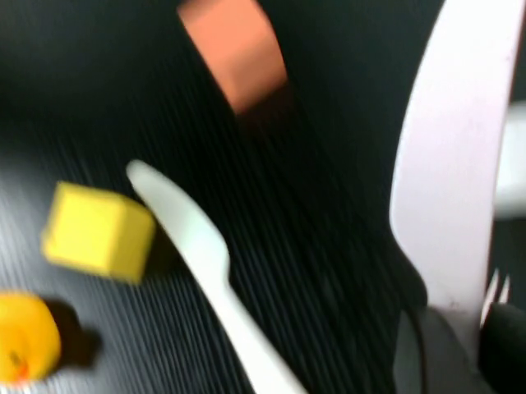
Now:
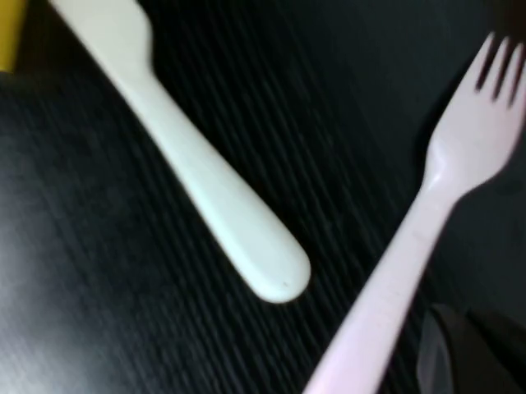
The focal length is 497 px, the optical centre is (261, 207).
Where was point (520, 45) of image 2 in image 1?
[497, 275]
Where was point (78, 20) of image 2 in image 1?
[185, 248]
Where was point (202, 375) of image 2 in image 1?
out of view
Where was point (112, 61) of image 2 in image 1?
[203, 275]
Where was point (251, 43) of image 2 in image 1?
[297, 265]
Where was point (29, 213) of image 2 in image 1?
[137, 380]
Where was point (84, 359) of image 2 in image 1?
out of view
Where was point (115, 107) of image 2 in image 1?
[202, 306]
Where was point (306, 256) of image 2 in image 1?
out of view
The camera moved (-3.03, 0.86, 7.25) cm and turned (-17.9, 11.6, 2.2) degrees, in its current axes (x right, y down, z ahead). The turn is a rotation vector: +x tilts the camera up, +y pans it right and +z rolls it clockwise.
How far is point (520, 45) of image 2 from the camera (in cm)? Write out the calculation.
In image 1: (497, 275)
Lens distortion: small
With the camera's turn undone = (497, 275) rotated by (17.9, -11.6, -2.2) degrees = (383, 112)
Shift in x = 383 − 520 = -137 px
Pixels from centre = 383 − 261 = 122 px
Depth = (focal length × move right − pixels from centre × move ahead) ÷ shift = (497 × (-3.03) − 122 × 7.25) ÷ (-137) = (-1505.91 − 884.5) ÷ (-137) = -2390.41 ÷ (-137) = 17.4 cm
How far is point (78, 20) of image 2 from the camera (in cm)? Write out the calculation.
In image 1: (185, 248)
Lens distortion: small
With the camera's turn undone = (185, 248) rotated by (17.9, -11.6, -2.2) degrees = (72, 93)
Shift in y = 93 − 20 = 73 px
Pixels from centre = 93 − 207 = -114 px
Depth = (focal length × move down − pixels from centre × move ahead) ÷ shift = (497 × 0.86 − (-114) × 7.25) ÷ 73 = (427.42 − (-826.5)) ÷ 73 = 1253.92 ÷ 73 = 17.2 cm
